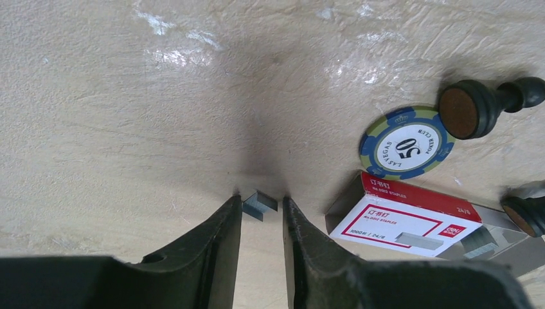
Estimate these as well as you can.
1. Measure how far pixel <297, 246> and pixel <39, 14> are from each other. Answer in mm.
109 millimetres
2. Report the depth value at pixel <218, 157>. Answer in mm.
127 millimetres
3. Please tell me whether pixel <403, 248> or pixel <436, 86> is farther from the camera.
Pixel <403, 248>
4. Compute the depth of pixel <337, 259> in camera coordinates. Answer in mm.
70 millimetres
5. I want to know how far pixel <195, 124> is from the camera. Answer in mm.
115 millimetres
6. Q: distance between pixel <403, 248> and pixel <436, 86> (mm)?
91 millimetres
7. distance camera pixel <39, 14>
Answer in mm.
87 millimetres
